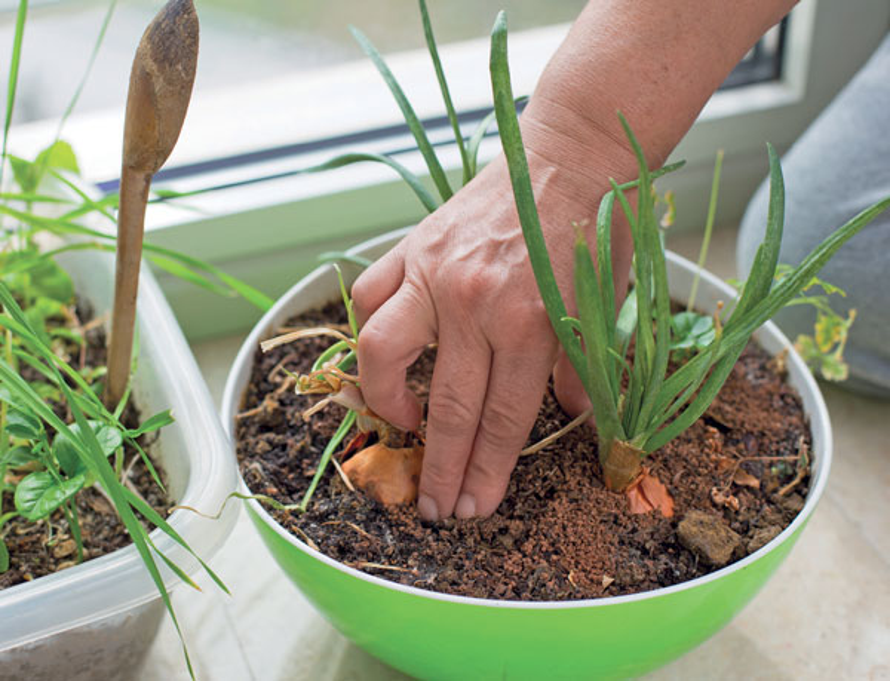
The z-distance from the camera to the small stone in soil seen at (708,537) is 556 mm.
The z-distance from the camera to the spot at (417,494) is 588 mm.
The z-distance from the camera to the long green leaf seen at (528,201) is 507 mm.
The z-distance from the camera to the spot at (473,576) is 552 mm.
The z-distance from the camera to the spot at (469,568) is 555 mm.
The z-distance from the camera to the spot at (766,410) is 629 mm.
